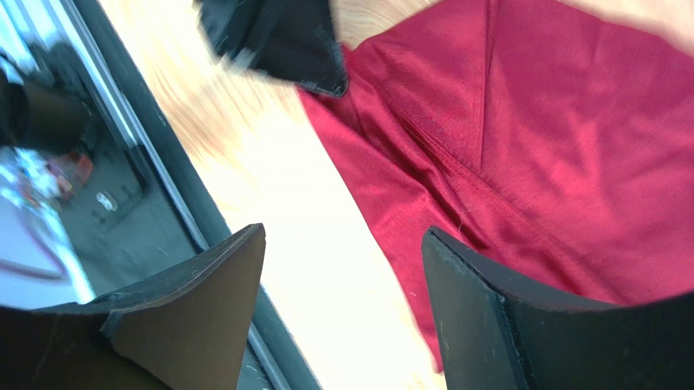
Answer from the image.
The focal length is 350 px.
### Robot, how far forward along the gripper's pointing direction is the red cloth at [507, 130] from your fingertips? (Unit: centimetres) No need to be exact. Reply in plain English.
The red cloth at [507, 130] lies ahead of the gripper tips, along the gripper axis, by 10 centimetres.

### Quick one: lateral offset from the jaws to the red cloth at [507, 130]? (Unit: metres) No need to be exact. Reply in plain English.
Seen from the wrist camera, the red cloth at [507, 130] is offset from the fingertips by 0.11 metres right.

